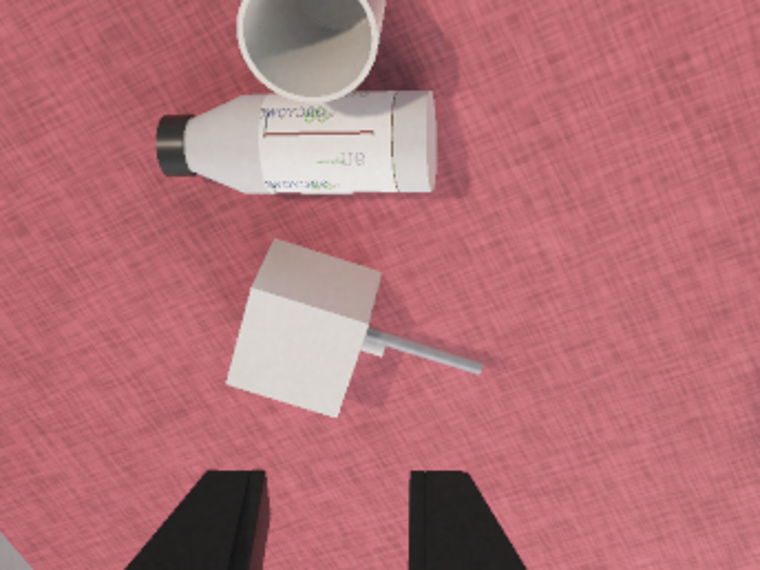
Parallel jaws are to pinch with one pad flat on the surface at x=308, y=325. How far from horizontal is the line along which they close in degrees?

90°.

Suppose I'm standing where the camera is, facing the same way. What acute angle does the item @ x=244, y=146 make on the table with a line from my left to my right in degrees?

5°.

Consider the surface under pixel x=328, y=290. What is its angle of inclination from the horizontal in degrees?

90°.

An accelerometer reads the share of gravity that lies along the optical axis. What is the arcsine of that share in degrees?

58°.

